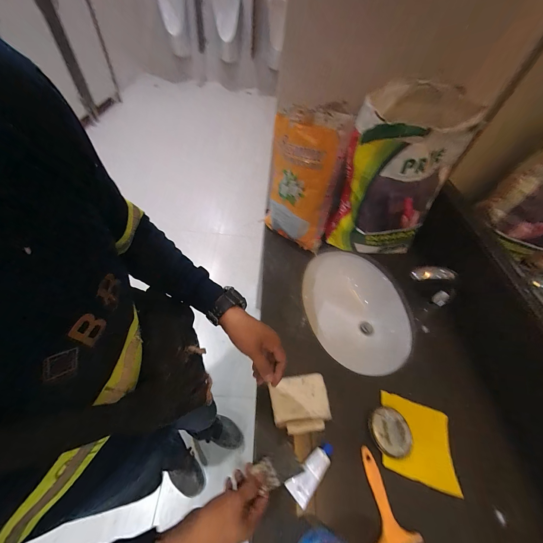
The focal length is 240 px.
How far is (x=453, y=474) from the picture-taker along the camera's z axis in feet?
1.574

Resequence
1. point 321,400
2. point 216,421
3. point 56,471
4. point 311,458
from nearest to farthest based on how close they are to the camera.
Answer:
1. point 56,471
2. point 311,458
3. point 321,400
4. point 216,421

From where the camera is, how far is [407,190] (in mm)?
604

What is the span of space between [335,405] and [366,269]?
0.489 metres

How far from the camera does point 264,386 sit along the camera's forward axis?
59.2 centimetres

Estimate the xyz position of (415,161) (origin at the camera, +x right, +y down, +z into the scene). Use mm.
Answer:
(331, -253, 544)

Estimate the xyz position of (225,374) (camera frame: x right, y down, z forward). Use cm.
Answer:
(-25.5, 56.4, 130.3)

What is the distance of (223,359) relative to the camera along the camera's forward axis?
4.360ft

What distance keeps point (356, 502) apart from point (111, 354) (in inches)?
20.75

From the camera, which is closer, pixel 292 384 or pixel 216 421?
pixel 292 384

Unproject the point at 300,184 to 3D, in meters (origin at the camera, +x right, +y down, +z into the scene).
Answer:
(0.082, -0.248, 0.676)

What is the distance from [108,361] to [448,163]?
862 millimetres

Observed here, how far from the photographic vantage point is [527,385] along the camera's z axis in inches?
21.04

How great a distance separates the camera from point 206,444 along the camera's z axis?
1.146m

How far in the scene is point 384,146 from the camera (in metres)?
0.538

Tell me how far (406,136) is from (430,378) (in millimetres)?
641

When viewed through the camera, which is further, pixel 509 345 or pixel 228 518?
pixel 509 345

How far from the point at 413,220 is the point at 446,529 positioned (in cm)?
74.7

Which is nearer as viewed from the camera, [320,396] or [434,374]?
[320,396]

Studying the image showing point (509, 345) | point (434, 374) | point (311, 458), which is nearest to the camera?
point (311, 458)

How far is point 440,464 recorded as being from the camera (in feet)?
1.601

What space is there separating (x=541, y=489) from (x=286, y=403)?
53.3cm

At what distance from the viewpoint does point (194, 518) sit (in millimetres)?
321
